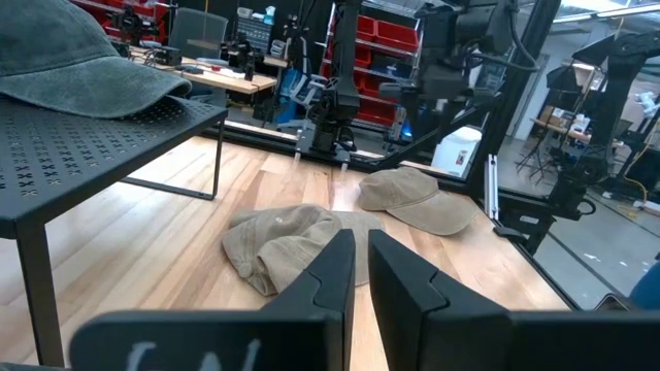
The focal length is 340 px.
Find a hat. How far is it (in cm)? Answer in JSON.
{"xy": [402, 192], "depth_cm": 58.3}
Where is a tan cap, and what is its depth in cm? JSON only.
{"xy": [299, 236], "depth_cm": 36.6}
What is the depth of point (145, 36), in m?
2.629
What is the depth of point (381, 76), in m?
4.356
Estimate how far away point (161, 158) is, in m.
0.575
